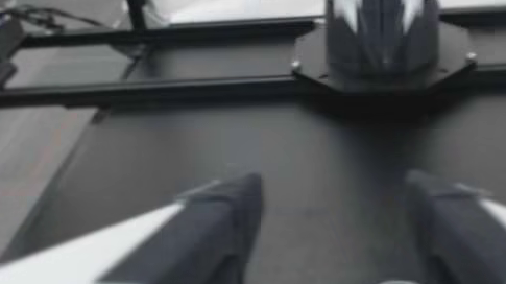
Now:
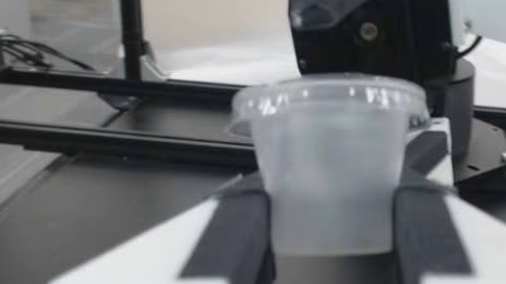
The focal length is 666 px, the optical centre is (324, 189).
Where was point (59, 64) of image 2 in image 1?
[70, 23]
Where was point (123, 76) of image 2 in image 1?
[131, 28]
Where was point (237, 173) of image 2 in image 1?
[249, 102]
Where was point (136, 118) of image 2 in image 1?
[150, 64]
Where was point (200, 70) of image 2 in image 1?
[196, 9]
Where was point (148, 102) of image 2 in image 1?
[157, 48]
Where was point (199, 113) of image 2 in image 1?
[204, 51]
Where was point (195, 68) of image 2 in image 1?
[191, 8]
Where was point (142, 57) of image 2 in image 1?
[144, 8]
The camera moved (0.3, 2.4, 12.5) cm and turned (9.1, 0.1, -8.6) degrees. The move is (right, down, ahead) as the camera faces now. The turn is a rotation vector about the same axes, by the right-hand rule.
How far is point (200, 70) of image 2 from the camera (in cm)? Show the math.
Same point in image 1: (196, 9)
Lens distortion: small
Without the rotation = (196, 9) rotated by (-9.1, -0.1, 8.6) degrees = (219, 102)
Shift in y = 102 − 70 = 32 px
Pixels from centre = 102 − 189 = -87 px
Depth = (focal length × move down − pixels from centre × move ahead) ÷ shift = (666 × 2.4 − (-87) × 12.5) ÷ 32 = (1598.4 − (-1087.5)) ÷ 32 = 2685.9 ÷ 32 = 83.9 cm
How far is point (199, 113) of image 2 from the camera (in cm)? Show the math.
Same point in image 1: (204, 51)
Lens distortion: small
Without the rotation = (204, 51) rotated by (-9.1, -0.1, 8.6) degrees = (219, 142)
Shift in y = 142 − 113 = 29 px
Pixels from centre = 142 − 189 = -47 px
Depth = (focal length × move down − pixels from centre × move ahead) ÷ shift = (666 × 2.4 − (-47) × 12.5) ÷ 29 = (1598.4 − (-587.5)) ÷ 29 = 2185.9 ÷ 29 = 75.4 cm
